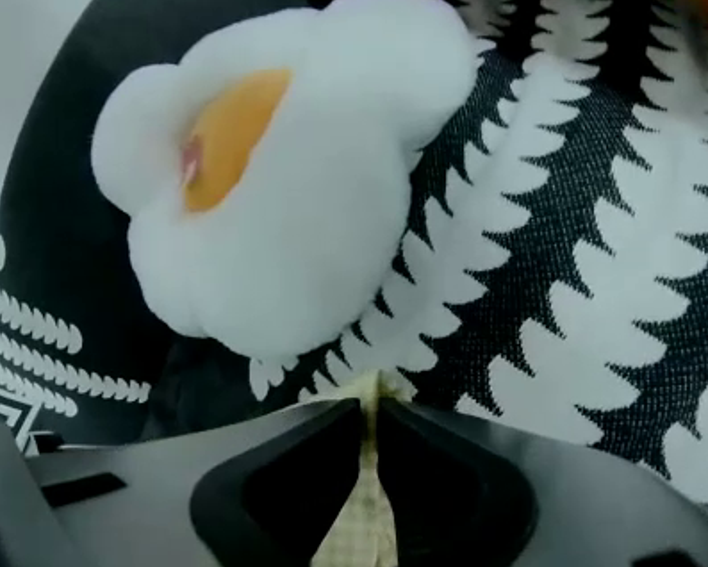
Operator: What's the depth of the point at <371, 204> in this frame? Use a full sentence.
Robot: From the viewpoint of this photo, the point at <371, 204> is 10 cm away.
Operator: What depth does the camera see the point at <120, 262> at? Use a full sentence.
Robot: The range from the camera to the point at <120, 262> is 24 cm.
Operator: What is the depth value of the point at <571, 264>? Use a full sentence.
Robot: The point at <571, 264> appears at a camera distance of 7 cm.
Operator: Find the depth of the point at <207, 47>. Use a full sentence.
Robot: The z-distance from the camera to the point at <207, 47> is 17 cm.
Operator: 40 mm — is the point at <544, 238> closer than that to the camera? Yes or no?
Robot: no
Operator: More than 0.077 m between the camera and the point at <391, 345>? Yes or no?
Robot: yes
